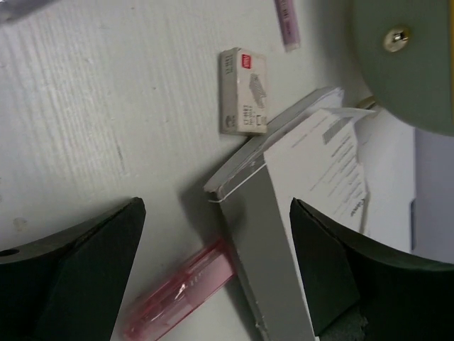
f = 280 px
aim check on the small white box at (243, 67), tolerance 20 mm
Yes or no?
no
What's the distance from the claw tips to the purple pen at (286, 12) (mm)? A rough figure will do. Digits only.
172
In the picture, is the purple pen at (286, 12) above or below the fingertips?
above
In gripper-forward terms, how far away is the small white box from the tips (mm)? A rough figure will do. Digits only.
85
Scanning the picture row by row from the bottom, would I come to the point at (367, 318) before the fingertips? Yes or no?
yes
